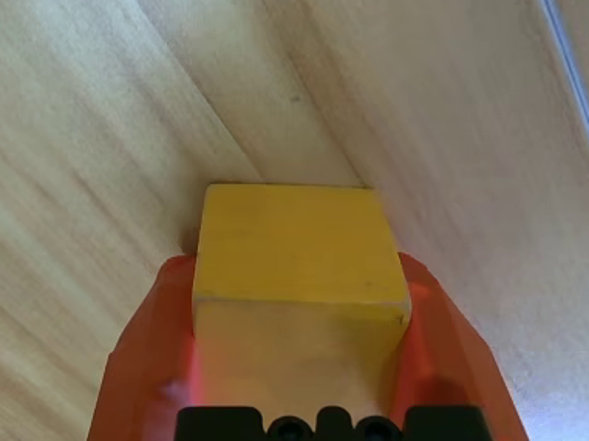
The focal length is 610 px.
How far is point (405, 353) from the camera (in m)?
0.114
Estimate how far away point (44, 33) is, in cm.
11.7
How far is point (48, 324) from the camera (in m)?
0.161
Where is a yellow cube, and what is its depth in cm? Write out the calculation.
Location: (302, 300)
Opposite edges: (194, 304), (408, 304)
Size in pixels = 408 - 194 = 214 px
Real size ≈ 3.9 cm
Distance from the camera = focal length · real size / size in pixels = 610 · 3.9 / 214 = 11.1 cm
